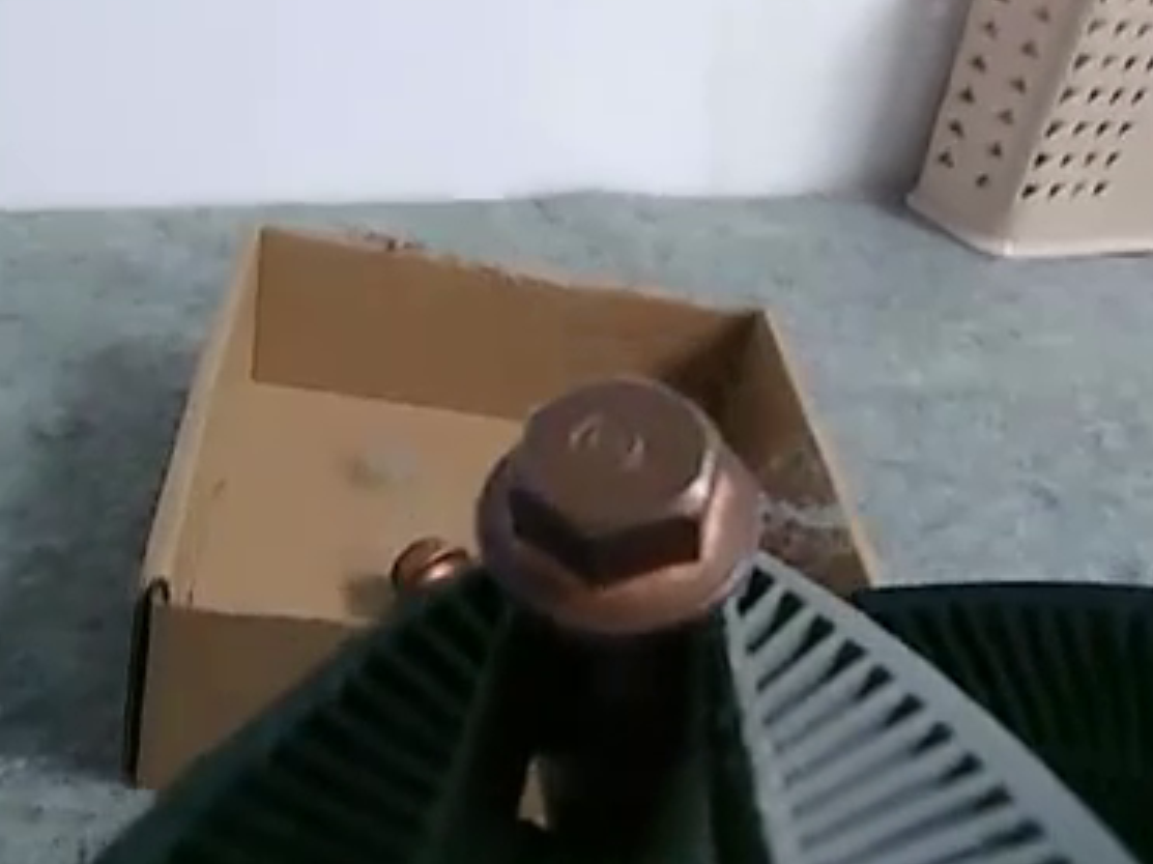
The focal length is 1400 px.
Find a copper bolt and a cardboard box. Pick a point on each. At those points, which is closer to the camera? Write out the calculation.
Copper bolt: pixel (623, 517), depth ≈ 10.0 cm
Cardboard box: pixel (374, 371), depth ≈ 40.1 cm
Depths: 10.0 < 40.1
Closer to the camera: copper bolt
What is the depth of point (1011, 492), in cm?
45.9
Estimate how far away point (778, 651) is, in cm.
10.3
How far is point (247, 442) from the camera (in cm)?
37.2
